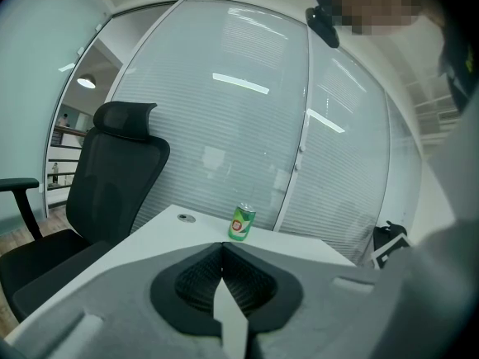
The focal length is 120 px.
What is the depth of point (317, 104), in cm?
54.1
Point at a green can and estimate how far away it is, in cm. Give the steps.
Location: (244, 217)
Endpoints: (233, 218), (251, 226)
Span in pixels = √((251 − 233)² + (226 − 218)²) = 20 px
Physical span ≈ 6.1 cm
Distance = focal length × physical span ÷ span in pixels = 120 × 6.1 ÷ 20 = 36.6 cm
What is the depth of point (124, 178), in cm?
40.0
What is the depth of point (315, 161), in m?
0.57
